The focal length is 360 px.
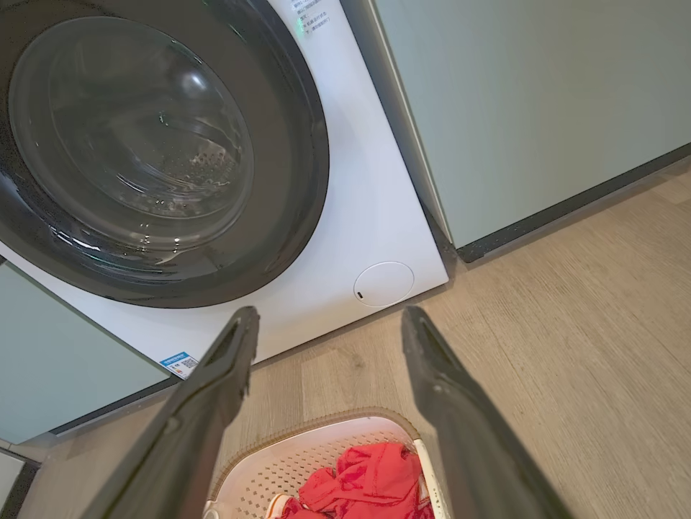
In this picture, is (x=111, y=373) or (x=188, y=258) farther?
(x=111, y=373)

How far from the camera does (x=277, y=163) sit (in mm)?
460

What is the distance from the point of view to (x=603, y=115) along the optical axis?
0.541 m

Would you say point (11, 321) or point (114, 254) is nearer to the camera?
point (114, 254)

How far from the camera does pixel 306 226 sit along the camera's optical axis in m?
0.504

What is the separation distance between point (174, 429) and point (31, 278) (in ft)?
2.222

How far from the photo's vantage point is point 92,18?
1.132 feet

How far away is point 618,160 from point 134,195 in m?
0.766

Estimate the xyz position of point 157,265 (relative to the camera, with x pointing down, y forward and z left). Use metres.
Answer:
(0.009, 0.545, 0.300)

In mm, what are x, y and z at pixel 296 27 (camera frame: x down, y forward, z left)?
(-263, 393, 56)

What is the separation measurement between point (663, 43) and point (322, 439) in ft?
2.366

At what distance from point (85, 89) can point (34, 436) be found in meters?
0.941

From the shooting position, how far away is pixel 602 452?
434mm

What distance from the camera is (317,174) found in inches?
18.06

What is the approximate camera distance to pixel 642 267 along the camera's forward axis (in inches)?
22.31

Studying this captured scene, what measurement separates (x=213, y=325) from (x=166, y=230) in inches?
8.31

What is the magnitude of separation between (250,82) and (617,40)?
49.4cm

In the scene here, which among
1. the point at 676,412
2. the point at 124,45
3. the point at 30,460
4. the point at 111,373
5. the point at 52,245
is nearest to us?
the point at 124,45

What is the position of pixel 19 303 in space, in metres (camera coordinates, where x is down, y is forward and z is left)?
(0.078, 0.572, 0.569)

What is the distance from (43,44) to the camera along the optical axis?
353 millimetres

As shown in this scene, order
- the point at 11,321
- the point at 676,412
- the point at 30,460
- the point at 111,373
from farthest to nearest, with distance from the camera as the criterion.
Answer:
the point at 30,460 > the point at 111,373 > the point at 11,321 > the point at 676,412

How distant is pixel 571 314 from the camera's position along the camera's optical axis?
1.857 ft

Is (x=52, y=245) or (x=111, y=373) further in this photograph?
(x=111, y=373)
